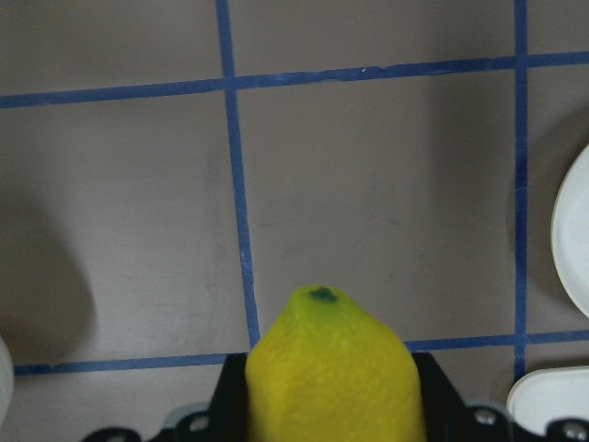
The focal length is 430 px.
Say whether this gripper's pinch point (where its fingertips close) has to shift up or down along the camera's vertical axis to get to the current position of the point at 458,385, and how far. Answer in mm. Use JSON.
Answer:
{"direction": "down", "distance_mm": 93}

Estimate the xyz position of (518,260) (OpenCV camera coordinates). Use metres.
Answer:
(0.193, 0.034, 0.372)

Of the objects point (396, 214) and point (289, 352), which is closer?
point (289, 352)

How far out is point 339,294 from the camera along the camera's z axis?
0.514 feet

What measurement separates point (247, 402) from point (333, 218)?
9.64 inches

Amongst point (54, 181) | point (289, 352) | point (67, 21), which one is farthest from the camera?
point (54, 181)

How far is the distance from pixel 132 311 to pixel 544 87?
0.398 m

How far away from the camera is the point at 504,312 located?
1.250ft

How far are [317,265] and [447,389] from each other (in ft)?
0.826

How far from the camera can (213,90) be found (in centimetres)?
35.0

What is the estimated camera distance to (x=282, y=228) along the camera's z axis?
0.369 m

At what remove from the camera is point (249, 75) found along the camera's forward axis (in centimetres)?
34.7

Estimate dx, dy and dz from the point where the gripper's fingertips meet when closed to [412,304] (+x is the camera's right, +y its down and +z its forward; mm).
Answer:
(91, 16, 220)

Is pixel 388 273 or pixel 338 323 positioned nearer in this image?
pixel 338 323

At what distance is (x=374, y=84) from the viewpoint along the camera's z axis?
34.8 cm

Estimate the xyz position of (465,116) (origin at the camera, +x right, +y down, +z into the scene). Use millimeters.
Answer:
(139, -86, 352)

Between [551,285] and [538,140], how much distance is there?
128 mm

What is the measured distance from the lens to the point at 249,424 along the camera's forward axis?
0.417 feet

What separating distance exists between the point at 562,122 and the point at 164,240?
0.349 metres

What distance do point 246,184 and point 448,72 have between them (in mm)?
189

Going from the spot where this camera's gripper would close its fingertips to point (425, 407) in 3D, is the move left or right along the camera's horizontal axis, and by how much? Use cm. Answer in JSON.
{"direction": "right", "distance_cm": 2.8}

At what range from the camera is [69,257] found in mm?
375

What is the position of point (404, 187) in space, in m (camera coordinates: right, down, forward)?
(0.091, -0.028, 0.362)

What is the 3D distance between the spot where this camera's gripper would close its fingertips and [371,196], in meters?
0.225

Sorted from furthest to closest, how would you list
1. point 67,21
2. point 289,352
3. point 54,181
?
point 54,181 > point 67,21 > point 289,352

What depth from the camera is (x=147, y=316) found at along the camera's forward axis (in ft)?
1.259

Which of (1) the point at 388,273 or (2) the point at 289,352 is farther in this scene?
(1) the point at 388,273
